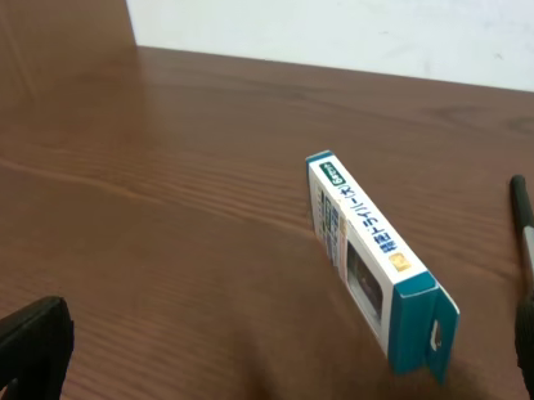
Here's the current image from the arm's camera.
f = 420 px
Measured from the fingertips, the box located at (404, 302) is 0.125 meters away.
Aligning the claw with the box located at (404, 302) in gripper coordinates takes 0.048 meters to the right and 0.078 meters down.
